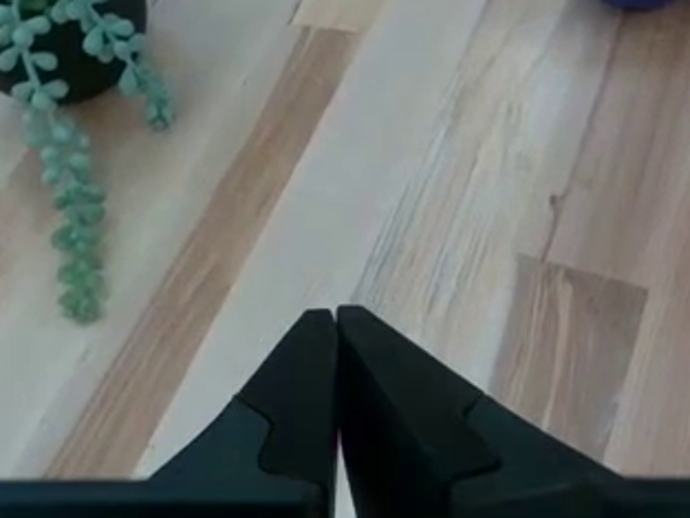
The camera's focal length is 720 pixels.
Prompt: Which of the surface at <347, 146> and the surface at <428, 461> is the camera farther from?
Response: The surface at <347, 146>.

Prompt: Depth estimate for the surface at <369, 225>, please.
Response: 264 mm.

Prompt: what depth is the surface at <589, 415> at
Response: 220 mm.

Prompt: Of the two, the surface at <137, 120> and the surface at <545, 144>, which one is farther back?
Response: The surface at <137, 120>.

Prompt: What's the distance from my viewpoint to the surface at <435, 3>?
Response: 310 mm.

